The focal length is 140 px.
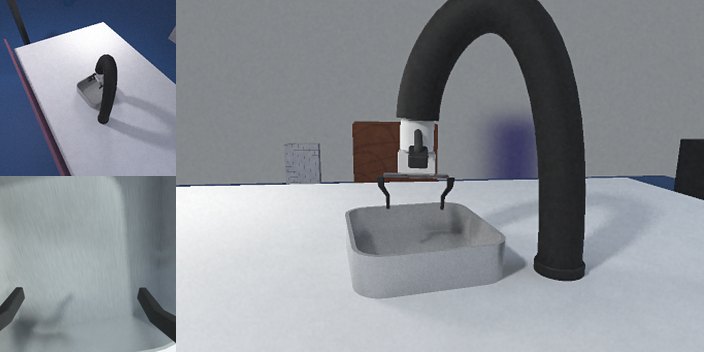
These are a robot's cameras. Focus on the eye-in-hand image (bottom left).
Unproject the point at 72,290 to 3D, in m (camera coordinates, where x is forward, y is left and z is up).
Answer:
(0.227, 0.025, -0.044)

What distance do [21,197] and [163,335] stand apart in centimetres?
27.2

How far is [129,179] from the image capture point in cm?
16.9

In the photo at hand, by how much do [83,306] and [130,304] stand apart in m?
0.085

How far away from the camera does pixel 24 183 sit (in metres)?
0.163

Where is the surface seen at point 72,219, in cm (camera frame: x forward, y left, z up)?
(18.3, 2.1, 5.9)

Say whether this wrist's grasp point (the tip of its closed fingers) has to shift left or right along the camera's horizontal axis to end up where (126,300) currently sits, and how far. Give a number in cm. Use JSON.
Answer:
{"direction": "right", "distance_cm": 7.3}

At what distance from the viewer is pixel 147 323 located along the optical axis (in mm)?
234

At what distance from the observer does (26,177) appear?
16.1cm

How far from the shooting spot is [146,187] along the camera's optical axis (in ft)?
0.568

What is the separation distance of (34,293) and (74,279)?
0.071 metres

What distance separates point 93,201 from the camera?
17.6cm

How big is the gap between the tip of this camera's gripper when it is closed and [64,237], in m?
0.101

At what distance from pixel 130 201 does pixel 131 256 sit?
7.6 cm

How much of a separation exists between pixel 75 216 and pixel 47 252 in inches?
2.52

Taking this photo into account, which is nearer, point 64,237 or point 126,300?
point 64,237

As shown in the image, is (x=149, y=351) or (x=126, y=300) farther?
(x=126, y=300)

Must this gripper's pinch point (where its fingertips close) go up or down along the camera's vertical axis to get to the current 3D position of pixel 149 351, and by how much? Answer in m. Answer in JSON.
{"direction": "down", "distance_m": 0.101}

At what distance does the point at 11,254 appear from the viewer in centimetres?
19.6

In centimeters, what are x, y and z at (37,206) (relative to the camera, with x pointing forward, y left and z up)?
(17.4, 6.5, 7.3)

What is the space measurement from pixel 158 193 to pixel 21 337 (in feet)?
0.977

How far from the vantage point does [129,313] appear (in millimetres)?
254

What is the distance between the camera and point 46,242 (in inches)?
7.60
